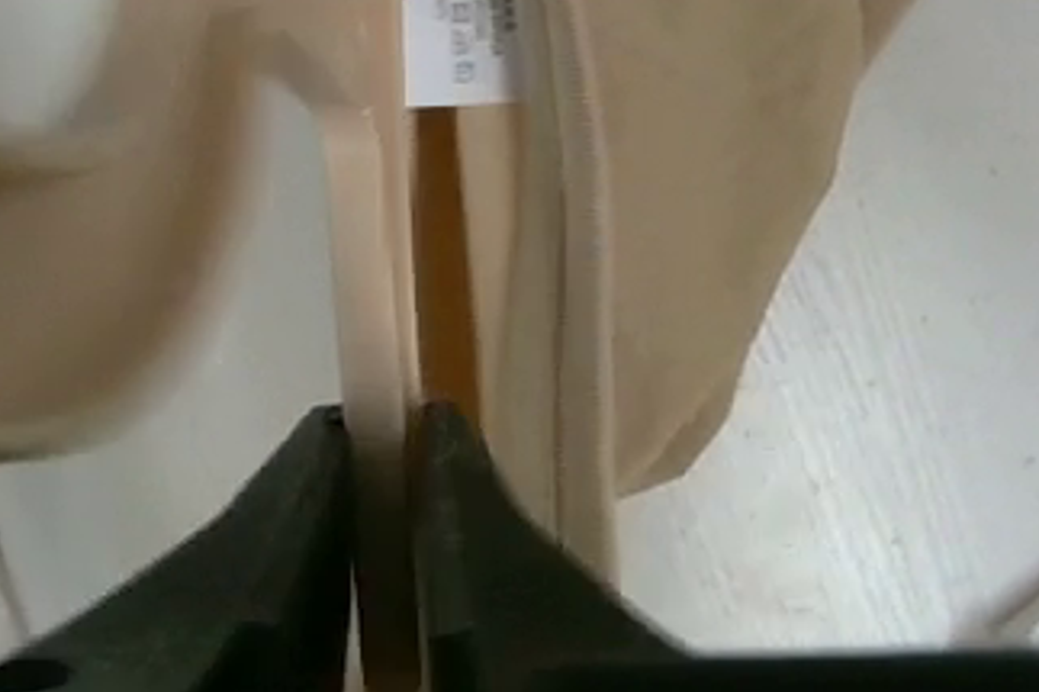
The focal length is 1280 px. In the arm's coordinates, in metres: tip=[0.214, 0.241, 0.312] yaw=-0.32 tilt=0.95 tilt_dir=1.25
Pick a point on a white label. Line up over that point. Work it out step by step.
White label: pixel (461, 11)
Spot straight below the gripper: (389, 434)
Error right in the image ≈ 0.010 m
Error up in the image ≈ 0.064 m
Image right, in the arm's axes = (cos(yaw), sin(yaw)) = (cos(-0.32), sin(-0.32)) = (0.949, -0.315)
Image up, in the arm's axes = (-sin(yaw), cos(yaw)) = (0.315, 0.949)
Move = error right · image right + error up · image up = 0.010 · (0.949, -0.315) + 0.064 · (0.315, 0.949) = (0.030, 0.058) m
New position = tip + move = (0.214, 0.241) + (0.030, 0.058) = (0.244, 0.299) m
Length of the move = √(0.030² + 0.058²) = 0.065 m
Lined up already (within 0.02 m)? 0.065 ≥ 0.02, so no
